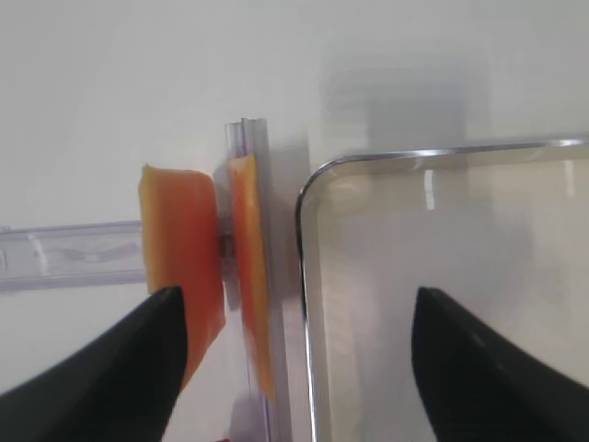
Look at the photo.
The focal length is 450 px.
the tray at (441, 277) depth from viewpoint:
24.7 centimetres
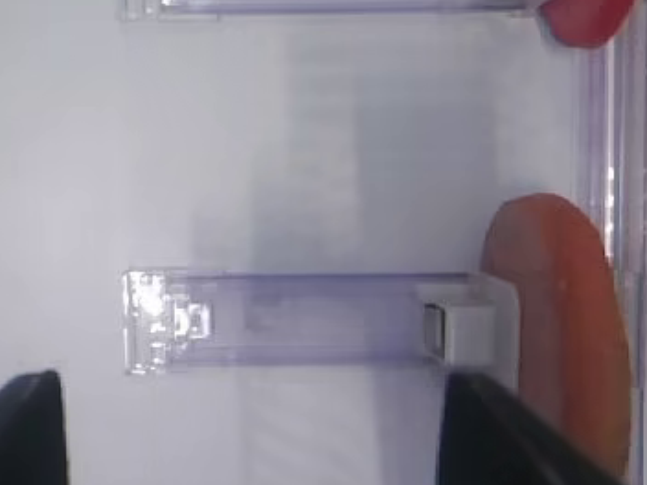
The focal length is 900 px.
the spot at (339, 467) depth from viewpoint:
34.0 centimetres
